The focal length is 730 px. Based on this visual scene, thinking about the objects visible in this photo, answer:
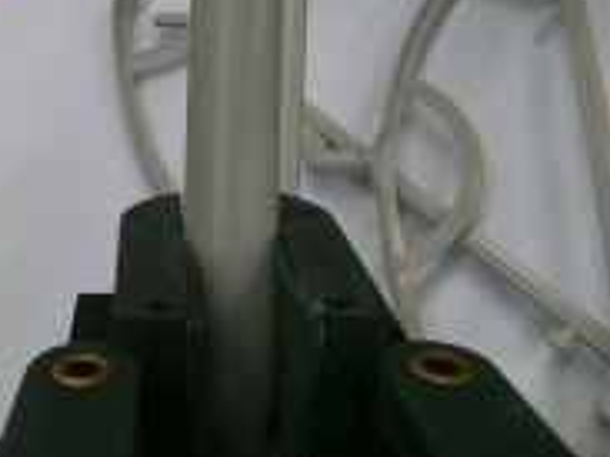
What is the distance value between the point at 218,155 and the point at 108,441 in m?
0.043

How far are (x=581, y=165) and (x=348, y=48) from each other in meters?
0.138

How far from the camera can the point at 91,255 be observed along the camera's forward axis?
0.361 m

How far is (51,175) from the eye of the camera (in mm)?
390

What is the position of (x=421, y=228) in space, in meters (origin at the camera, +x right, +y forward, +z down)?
(0.053, 0.367, 0.000)

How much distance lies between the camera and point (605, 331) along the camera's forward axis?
12.52 inches

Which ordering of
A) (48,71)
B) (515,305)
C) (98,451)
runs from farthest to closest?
(48,71), (515,305), (98,451)

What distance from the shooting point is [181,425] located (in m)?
0.080

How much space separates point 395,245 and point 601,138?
11.6 cm

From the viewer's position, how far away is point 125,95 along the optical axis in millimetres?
409

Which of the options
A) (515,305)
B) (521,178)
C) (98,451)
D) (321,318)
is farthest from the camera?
(521,178)

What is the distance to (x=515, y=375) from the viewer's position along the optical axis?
0.328 metres

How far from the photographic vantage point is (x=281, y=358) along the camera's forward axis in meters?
0.093

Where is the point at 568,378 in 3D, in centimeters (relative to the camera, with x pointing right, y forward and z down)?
(10.4, 32.7, 6.1)

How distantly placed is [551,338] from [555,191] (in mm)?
85

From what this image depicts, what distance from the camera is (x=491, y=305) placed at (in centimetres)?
34.5

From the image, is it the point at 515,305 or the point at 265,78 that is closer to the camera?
the point at 265,78

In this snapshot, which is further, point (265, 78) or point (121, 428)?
point (265, 78)

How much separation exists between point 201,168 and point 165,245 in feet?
0.037

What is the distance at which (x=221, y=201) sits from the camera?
0.093 m

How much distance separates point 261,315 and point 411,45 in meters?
0.344

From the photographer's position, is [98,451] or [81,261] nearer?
[98,451]

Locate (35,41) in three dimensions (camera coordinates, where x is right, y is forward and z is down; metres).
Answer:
(-0.176, 0.447, -0.123)
